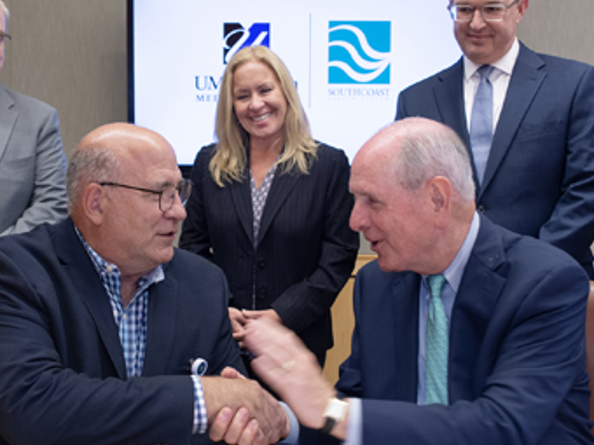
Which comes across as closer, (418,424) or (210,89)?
(418,424)

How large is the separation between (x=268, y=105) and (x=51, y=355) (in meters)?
1.37

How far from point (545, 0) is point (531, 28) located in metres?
0.15

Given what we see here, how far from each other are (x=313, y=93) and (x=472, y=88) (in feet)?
4.62

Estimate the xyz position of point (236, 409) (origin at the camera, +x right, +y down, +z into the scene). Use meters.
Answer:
(-0.12, 0.36, 1.50)

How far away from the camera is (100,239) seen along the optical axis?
5.63ft

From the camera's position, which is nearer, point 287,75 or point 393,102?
point 287,75

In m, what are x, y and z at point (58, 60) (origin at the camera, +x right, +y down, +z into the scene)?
(-1.24, -0.85, 4.06)

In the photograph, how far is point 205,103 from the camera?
152 inches

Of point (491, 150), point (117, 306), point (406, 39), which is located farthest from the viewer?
point (406, 39)

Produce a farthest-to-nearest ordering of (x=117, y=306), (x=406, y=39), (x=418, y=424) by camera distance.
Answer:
(x=406, y=39) > (x=117, y=306) > (x=418, y=424)

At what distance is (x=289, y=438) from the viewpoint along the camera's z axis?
5.27ft

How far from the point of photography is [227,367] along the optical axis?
174 cm

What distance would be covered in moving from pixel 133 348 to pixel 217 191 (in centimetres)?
100

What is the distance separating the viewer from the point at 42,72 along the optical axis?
13.4ft

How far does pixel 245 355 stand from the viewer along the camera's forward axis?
2.53 m

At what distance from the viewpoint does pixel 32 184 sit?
269cm

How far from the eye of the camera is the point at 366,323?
1.73 m

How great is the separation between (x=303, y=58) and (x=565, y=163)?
1710 mm

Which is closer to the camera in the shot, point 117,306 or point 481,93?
point 117,306

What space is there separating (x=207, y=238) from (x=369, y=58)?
1.55m

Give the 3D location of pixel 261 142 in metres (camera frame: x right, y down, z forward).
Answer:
(-0.13, -0.28, 2.74)

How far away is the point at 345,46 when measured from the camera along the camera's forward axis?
382 centimetres
